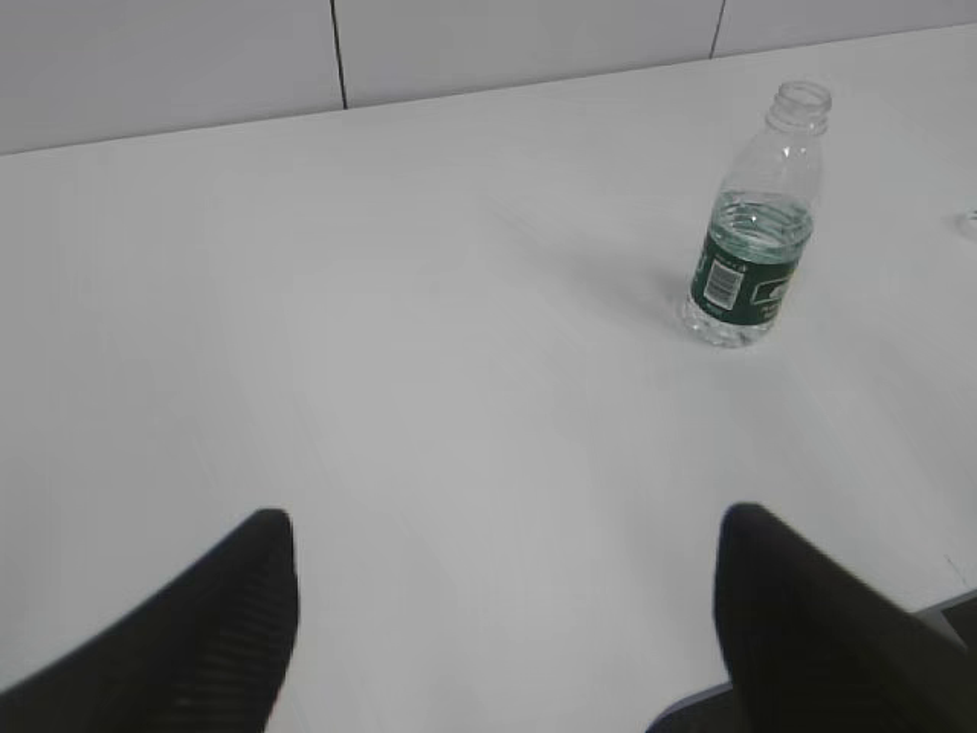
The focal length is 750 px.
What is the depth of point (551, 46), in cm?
73.7
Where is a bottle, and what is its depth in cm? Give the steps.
Location: (760, 222)
Edge pixels: (720, 345), (808, 82)
Span in pixels = sqrt((808 - 720)^2 + (345 - 82)^2) = 277 px
True span: about 16.7 cm
Depth = focal length * true span / span in pixels = 750 * 16.7 / 277 = 45.2 cm
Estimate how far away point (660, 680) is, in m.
0.355
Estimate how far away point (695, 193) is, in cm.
63.1
